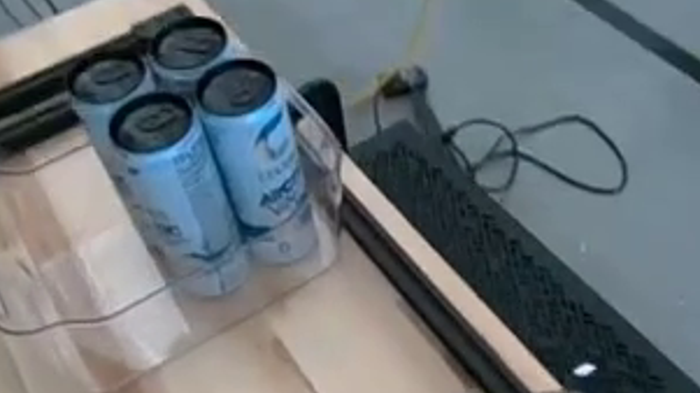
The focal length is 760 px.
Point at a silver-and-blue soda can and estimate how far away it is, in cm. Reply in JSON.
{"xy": [240, 94], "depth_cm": 48.6}
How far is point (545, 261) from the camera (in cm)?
92.7
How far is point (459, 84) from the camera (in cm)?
196.8
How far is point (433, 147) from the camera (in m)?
1.05
